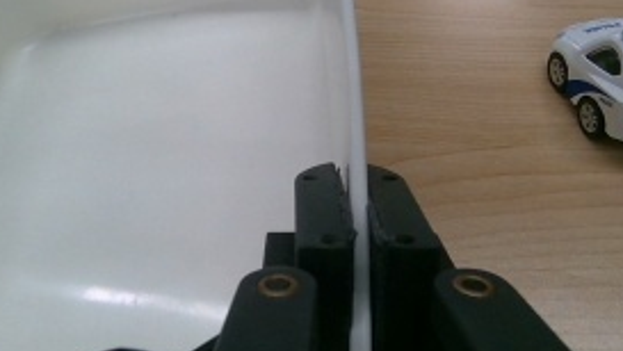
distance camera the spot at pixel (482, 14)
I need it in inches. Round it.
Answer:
10 inches.
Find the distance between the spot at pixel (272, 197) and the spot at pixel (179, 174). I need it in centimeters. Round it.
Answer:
5 centimeters.
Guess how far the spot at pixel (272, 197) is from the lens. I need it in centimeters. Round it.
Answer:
20 centimeters.
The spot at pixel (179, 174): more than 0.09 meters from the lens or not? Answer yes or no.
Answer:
Yes.
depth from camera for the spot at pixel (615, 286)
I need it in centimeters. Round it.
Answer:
16 centimeters.
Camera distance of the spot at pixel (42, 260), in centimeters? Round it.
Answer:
20 centimeters.
